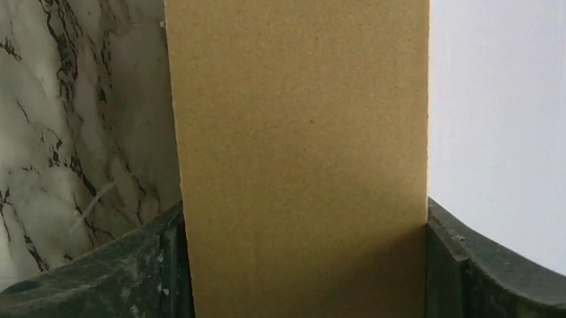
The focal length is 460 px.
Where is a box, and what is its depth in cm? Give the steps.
Location: (301, 98)
Edges: (178, 139), (427, 139)
Size in the image = 427 - 178 = 249 px
True size ~ 5.7 cm
Depth = focal length * true size / size in the image = 460 * 5.7 / 249 = 10.5 cm
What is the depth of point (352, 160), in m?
0.105
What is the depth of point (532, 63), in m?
0.509
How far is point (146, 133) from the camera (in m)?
0.181
